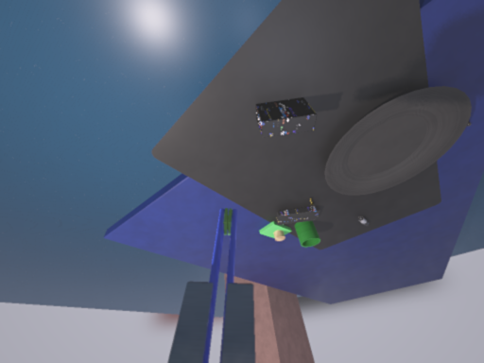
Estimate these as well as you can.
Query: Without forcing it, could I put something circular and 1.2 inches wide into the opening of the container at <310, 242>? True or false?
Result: True.
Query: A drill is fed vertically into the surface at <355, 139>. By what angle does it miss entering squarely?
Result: 15°.
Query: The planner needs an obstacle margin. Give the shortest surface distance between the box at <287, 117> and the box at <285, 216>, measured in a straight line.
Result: 10.6 inches.
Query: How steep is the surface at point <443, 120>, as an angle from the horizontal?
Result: 16°.
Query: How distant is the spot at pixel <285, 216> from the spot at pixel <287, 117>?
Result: 12.1 inches.
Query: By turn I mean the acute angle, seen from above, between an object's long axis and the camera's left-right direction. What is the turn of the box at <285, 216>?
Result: 4°.
